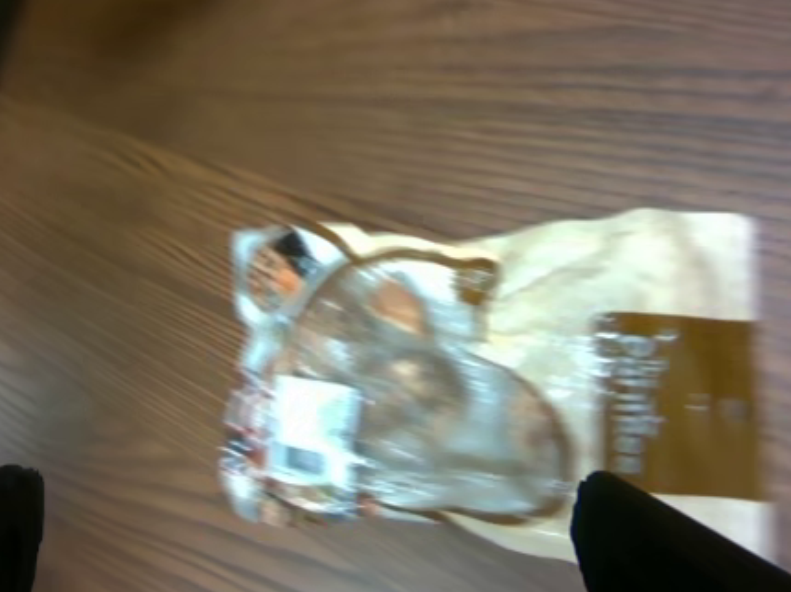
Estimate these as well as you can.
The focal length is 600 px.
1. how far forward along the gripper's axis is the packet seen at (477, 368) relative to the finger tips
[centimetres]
~16.2 centimetres
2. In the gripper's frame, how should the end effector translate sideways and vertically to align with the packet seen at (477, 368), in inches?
Right by 3.0 inches / down by 3.1 inches
